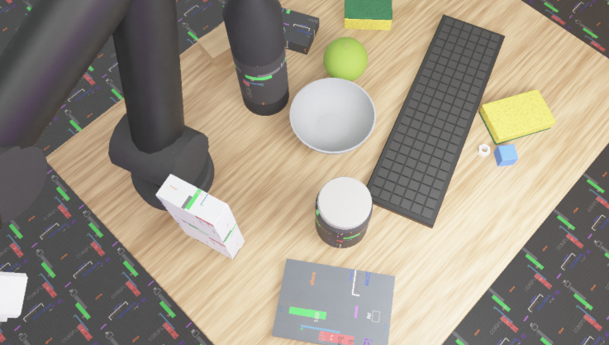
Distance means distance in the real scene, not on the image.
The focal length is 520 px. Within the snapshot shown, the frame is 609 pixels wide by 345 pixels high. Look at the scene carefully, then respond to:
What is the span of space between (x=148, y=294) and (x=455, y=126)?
45.25 inches

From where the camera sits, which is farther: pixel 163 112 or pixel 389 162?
pixel 389 162

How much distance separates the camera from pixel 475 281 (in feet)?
2.75

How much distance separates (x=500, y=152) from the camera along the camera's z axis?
35.37 inches

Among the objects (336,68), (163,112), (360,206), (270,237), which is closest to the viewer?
(163,112)

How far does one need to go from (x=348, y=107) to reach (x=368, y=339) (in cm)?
41.2

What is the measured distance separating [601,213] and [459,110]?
1.10m

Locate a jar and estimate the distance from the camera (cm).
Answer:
[343, 212], 77.2 cm

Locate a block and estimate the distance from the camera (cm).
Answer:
(216, 45), 100.0 cm

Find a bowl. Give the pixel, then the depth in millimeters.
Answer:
[332,116], 961 millimeters

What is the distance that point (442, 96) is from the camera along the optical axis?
95.9 cm

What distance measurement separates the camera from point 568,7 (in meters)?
2.08

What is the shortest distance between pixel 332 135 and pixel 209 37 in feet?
1.01

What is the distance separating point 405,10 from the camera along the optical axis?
106.3cm

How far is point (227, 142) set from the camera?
94.8 centimetres

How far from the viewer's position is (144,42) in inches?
24.86

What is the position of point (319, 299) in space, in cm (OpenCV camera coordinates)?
(2.4, 19.9, 81.9)

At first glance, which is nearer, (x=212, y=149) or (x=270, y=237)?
(x=270, y=237)

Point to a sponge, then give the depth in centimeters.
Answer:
(368, 11), 101.6 centimeters

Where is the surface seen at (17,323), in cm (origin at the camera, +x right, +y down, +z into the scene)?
(-88.0, 46.5, 162.7)

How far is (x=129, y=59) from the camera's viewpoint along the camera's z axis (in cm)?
65.4
